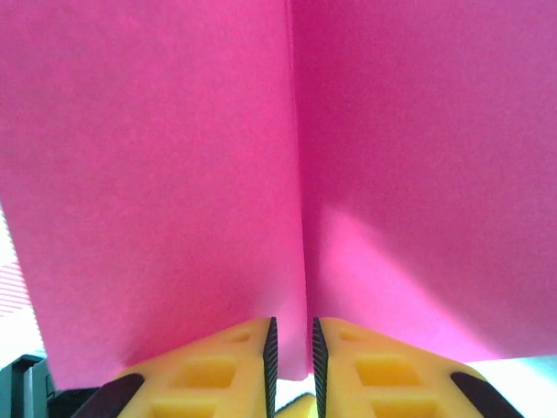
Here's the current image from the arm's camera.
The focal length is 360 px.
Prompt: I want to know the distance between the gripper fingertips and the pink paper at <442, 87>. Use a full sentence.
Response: Measured at the fingertips, my distance to the pink paper at <442, 87> is 7.0cm.

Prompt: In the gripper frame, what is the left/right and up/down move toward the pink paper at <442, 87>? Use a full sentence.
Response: To center the pink paper at <442, 87> on the tool axis, the gripper moves 3.3cm to the right and 5.9cm up.

